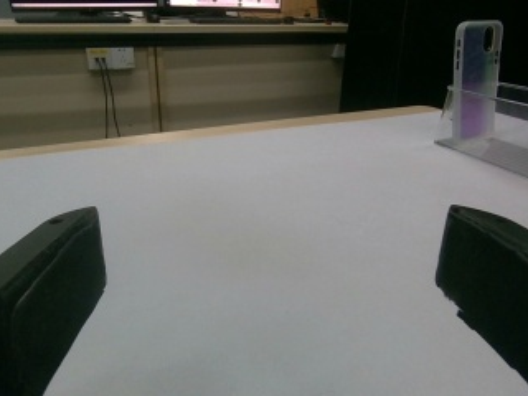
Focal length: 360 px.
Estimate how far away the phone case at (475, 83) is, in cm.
44.3
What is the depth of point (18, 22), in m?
1.299
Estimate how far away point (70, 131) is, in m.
1.392
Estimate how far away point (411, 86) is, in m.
1.252
